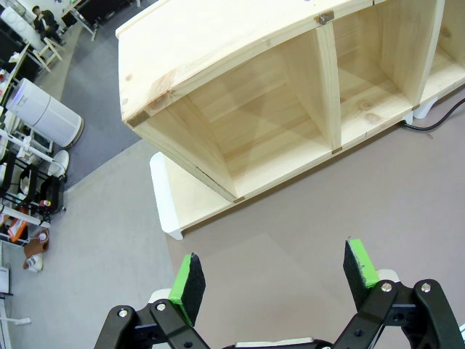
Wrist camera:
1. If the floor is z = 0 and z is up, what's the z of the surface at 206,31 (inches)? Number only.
13.3
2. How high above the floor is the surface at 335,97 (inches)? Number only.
8.2
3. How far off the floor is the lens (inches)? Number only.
18.6
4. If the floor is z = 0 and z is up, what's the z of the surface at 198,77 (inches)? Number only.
13.1
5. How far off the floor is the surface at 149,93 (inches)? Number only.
13.3
